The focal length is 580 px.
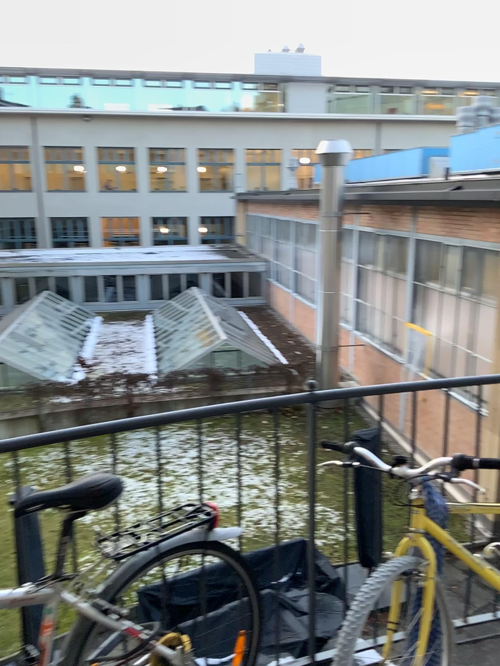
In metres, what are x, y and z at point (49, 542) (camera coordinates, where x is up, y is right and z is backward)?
(-0.52, -0.50, -1.44)

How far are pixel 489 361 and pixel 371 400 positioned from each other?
0.45m

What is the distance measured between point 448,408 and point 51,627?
4.55ft

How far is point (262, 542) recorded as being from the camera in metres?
1.89

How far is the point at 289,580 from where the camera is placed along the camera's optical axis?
1.95 m

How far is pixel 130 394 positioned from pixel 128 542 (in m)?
0.41

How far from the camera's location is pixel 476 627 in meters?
2.18

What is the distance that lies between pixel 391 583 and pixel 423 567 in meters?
0.13

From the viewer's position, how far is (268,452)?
1.84 m

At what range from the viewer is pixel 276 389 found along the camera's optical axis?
1.82 metres

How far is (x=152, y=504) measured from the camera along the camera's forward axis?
1.69 metres

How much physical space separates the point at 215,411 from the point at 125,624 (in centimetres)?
62

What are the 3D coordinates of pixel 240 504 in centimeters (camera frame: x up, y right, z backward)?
(-54, -3, -183)

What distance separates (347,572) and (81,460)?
3.28 ft

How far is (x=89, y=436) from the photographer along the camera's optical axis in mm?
1609

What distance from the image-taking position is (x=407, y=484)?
1793 millimetres

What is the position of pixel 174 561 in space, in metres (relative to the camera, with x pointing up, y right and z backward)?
(-0.67, -0.22, -1.70)

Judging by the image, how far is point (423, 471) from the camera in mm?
1682
